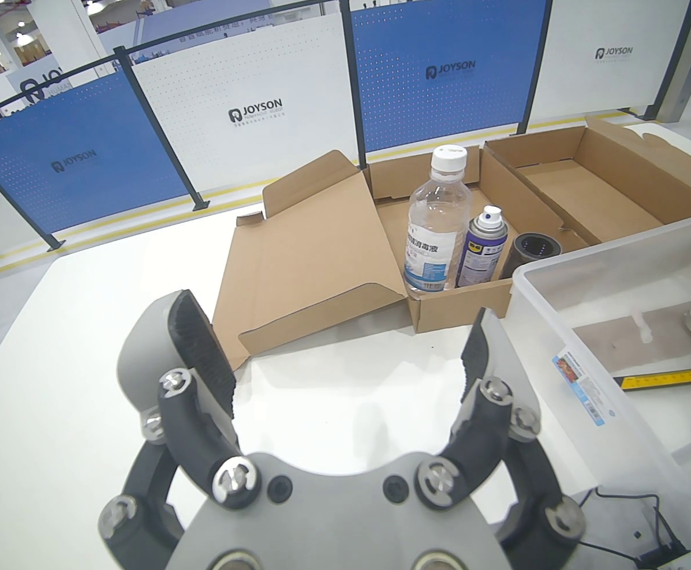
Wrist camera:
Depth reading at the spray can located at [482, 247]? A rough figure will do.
Close to 31 cm.
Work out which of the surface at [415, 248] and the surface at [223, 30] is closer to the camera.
The surface at [415, 248] is closer to the camera.
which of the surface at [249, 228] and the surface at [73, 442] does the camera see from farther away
My answer is the surface at [249, 228].
